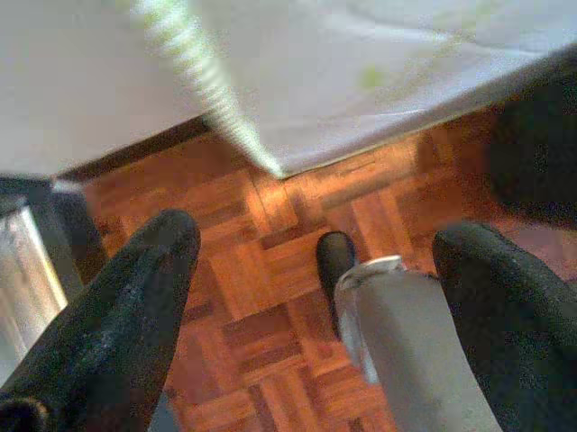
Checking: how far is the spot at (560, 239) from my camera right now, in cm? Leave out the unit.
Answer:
65.7
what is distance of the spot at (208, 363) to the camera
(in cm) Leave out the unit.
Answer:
68.6
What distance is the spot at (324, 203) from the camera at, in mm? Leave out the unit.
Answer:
656
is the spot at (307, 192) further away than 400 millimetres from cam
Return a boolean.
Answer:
true
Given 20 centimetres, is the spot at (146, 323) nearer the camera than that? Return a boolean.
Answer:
true
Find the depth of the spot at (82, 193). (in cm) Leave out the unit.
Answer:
66.3
